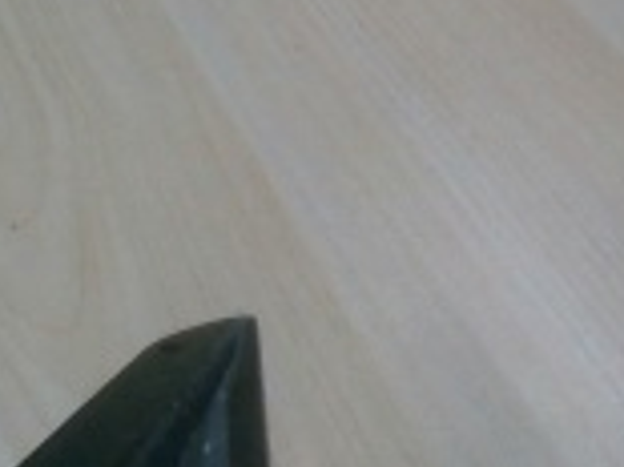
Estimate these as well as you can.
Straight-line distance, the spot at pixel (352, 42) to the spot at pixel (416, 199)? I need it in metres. 0.049 m
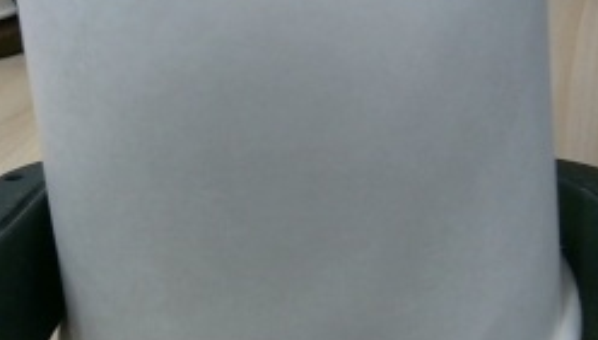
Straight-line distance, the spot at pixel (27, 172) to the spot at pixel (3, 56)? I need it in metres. 0.195 m
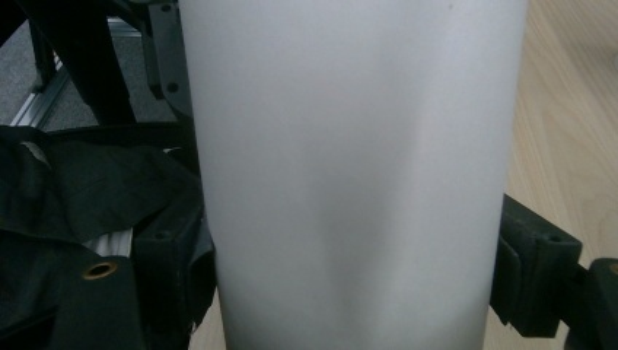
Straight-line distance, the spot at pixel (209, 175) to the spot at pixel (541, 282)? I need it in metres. 0.072 m
